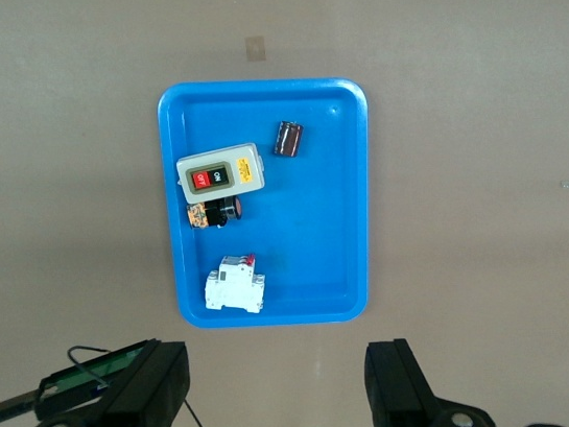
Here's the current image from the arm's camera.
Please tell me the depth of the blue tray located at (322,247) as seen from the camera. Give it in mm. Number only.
578
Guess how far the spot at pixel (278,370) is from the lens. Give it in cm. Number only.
62.4
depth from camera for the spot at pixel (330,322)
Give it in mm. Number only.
603
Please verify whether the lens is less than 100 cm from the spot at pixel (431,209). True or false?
True.
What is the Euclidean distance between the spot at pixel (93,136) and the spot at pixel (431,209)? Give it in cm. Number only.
47.0
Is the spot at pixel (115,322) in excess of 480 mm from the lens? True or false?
True.
